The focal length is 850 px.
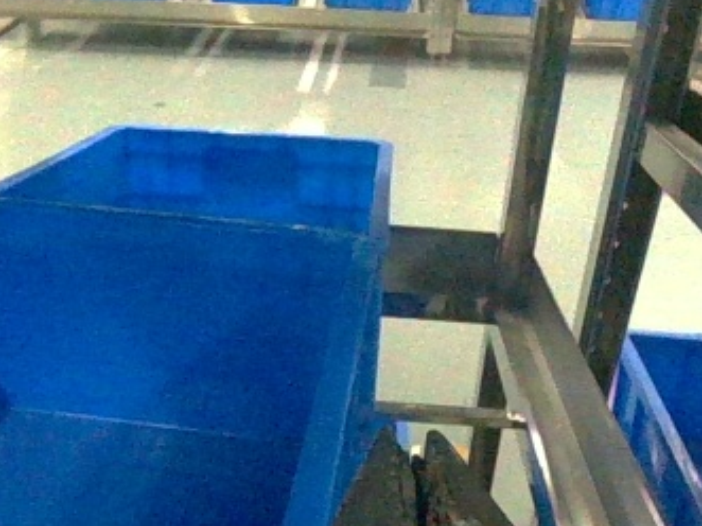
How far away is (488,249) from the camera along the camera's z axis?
3.215ft

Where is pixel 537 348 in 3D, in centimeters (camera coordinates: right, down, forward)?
(18.0, 8.4, 82.9)

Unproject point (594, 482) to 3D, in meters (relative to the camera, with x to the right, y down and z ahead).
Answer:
(0.173, 0.157, 0.607)

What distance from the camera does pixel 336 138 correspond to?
0.990 m

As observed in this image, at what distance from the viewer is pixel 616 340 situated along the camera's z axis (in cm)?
98.2

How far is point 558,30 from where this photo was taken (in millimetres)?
882

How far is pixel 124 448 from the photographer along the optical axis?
0.581 m

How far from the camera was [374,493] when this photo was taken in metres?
0.086

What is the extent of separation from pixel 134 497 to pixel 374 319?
0.198 meters

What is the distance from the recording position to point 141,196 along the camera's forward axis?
1.013 metres

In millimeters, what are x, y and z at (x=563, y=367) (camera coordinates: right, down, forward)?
(187, 93, 756)

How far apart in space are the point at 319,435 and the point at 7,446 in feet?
1.076

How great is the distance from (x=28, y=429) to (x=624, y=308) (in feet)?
2.167

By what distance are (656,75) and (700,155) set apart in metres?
0.136

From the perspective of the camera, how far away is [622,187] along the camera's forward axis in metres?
0.907

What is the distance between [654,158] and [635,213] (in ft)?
0.318

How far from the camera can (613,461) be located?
1.936 feet
